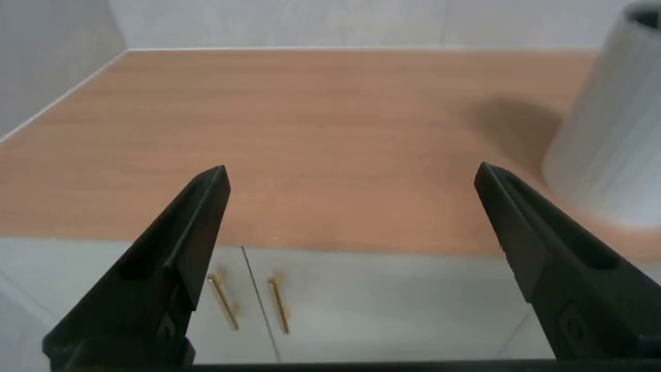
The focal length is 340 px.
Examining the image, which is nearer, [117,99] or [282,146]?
[282,146]

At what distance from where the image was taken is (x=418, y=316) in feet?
1.72

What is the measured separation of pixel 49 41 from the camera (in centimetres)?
64.8

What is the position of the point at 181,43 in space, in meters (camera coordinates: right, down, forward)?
(-0.373, -0.369, 0.840)

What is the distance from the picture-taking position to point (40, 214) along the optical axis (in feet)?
1.43

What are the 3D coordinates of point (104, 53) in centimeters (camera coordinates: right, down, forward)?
(-53.1, -32.4, 78.3)

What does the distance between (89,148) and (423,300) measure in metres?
0.58

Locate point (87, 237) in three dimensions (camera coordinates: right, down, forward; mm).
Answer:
(-294, 57, 403)

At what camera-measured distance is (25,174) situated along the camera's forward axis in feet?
1.64

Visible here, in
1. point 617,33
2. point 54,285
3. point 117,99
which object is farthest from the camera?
point 117,99

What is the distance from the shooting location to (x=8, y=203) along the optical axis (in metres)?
0.46

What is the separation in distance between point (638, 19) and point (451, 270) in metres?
0.33

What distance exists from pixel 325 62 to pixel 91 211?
21.53 inches

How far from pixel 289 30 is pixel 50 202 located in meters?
0.60

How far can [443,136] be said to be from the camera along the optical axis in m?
0.53

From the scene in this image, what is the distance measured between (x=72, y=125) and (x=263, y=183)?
412 mm

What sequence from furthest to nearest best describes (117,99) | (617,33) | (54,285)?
(117,99), (54,285), (617,33)

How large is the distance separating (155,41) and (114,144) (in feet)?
1.40

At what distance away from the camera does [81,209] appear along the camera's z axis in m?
0.44

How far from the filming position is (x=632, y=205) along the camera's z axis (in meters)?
0.36

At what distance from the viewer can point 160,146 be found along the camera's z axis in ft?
1.76

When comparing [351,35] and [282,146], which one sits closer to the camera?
[282,146]

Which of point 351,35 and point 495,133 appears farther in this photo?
point 351,35
